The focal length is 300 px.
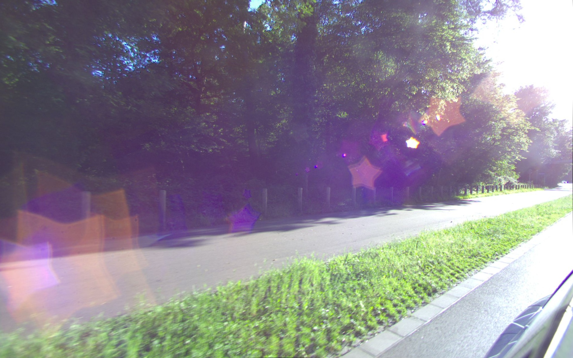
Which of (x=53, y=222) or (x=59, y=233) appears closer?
(x=59, y=233)

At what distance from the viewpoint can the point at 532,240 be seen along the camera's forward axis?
7389 mm

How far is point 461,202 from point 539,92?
6389cm

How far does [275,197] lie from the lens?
11367mm

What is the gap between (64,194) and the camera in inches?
292

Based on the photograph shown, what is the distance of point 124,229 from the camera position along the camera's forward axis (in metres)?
6.75

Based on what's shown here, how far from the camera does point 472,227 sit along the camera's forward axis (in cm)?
852

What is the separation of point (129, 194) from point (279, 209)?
4.65 m

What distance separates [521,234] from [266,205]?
23.7 feet

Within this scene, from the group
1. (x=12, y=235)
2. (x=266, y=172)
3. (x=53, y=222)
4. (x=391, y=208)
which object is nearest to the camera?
(x=12, y=235)

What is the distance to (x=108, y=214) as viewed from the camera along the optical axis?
7.63m

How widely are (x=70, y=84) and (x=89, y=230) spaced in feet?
9.67

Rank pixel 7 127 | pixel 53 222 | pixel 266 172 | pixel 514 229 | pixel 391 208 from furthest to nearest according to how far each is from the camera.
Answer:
pixel 266 172 → pixel 391 208 → pixel 7 127 → pixel 514 229 → pixel 53 222

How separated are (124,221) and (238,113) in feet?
38.3

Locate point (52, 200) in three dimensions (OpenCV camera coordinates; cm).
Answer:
(-567, 59, 731)

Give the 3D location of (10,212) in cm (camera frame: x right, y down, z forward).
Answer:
(-613, 80, 667)

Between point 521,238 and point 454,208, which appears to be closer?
point 521,238

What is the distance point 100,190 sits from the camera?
26.2 ft

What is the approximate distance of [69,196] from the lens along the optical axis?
7560mm

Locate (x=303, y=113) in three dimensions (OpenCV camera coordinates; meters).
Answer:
(0.85, -2.40, 11.83)

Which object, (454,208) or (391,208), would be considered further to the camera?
(454,208)

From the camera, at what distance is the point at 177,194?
30.2 ft

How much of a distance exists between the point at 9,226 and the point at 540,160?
267 ft
